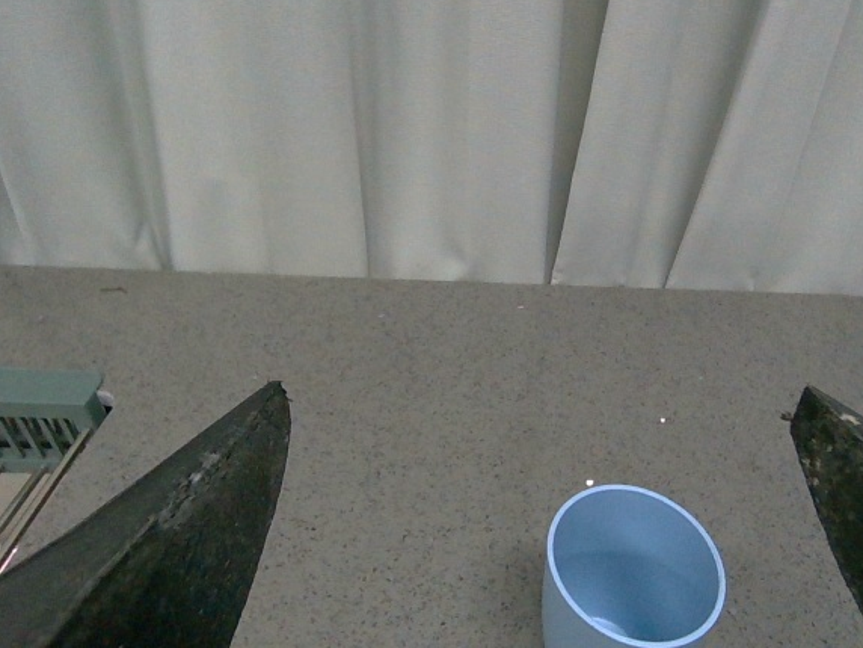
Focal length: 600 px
| the blue cup camera depth | 13 in |
| sideways alignment to the blue cup | 3 in to the right |
| required vertical end effector shift to the blue cup, wrist frame | 9 in down |
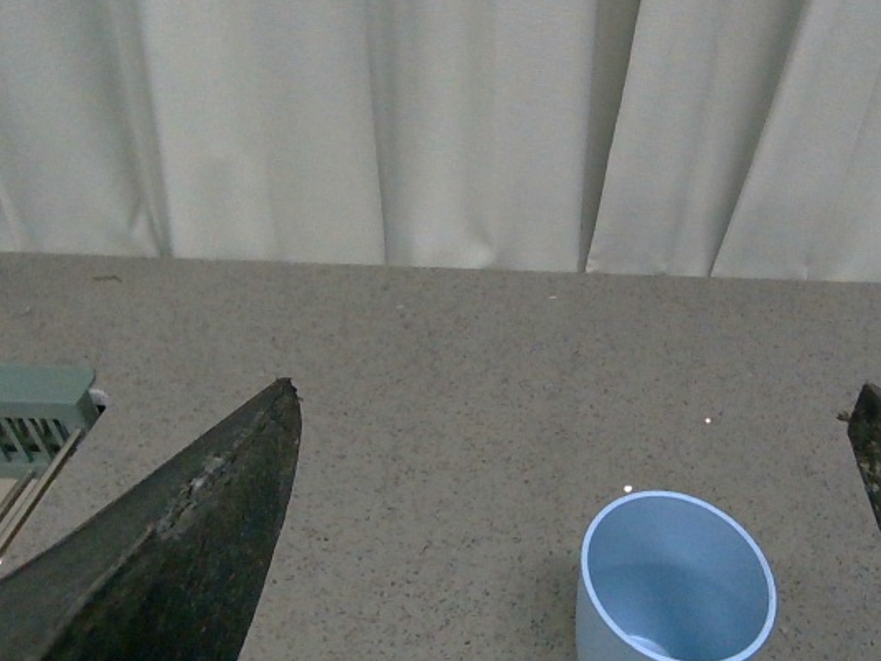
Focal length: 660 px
| the blue cup camera depth | 13 in |
| sideways alignment to the blue cup | 3 in to the right |
| required vertical end effector shift to the blue cup, wrist frame | 9 in down |
